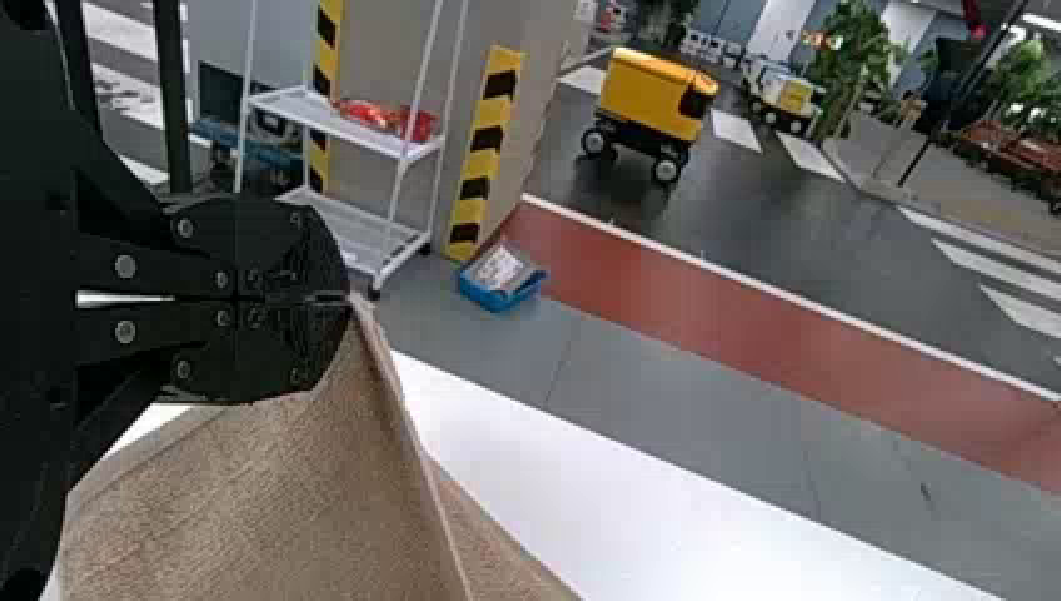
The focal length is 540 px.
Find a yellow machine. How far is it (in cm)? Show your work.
Location: (656, 93)
Edge pixels: (602, 98), (698, 134)
Apparent span = √((698 - 602)² + (134 - 98)²) = 103 px
True span ≈ 68.8 cm
Distance = focal length × true span / apparent span = 540 × 68.8 / 103 = 360.7 cm
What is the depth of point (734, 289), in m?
2.653
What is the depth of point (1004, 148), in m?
8.679
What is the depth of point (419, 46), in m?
1.788
